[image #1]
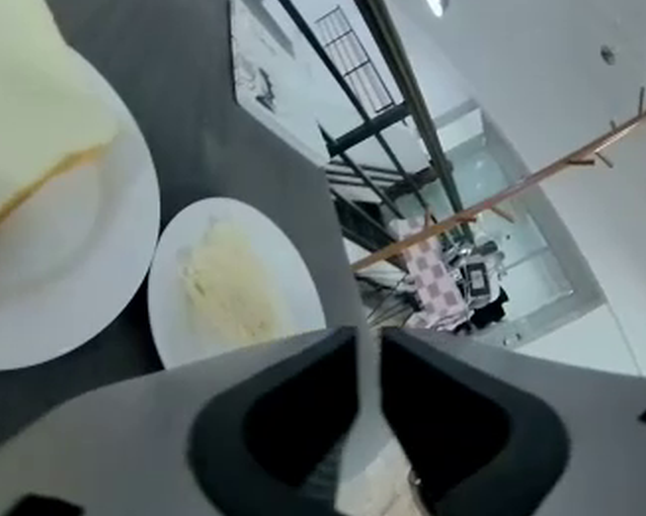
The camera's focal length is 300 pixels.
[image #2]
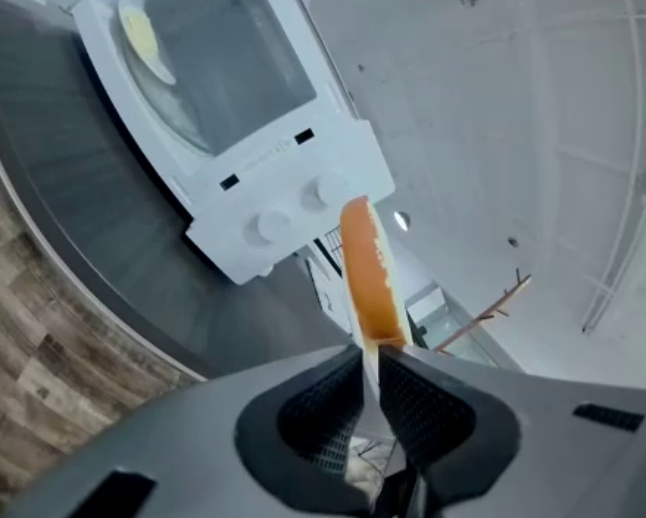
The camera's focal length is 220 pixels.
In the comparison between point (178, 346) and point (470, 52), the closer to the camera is point (178, 346).
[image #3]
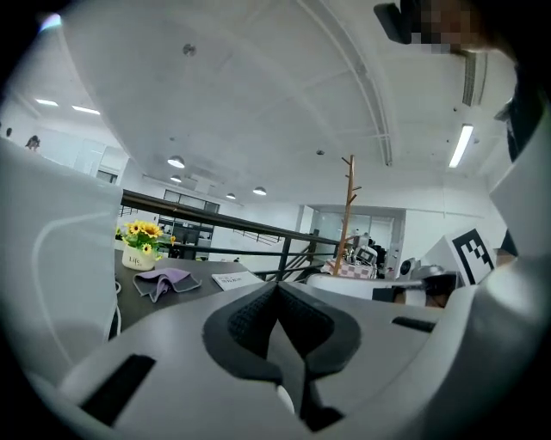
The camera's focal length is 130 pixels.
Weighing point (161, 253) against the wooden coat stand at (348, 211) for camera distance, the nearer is point (161, 253).
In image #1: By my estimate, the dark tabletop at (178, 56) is 21 centimetres from the camera.
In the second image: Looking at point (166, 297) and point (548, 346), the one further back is point (548, 346).
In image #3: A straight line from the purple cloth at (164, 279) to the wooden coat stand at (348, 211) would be 103 centimetres long.
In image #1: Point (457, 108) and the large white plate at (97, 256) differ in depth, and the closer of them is the large white plate at (97, 256).
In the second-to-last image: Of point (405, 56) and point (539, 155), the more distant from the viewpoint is point (405, 56).
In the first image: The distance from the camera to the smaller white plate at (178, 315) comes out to 15 centimetres.
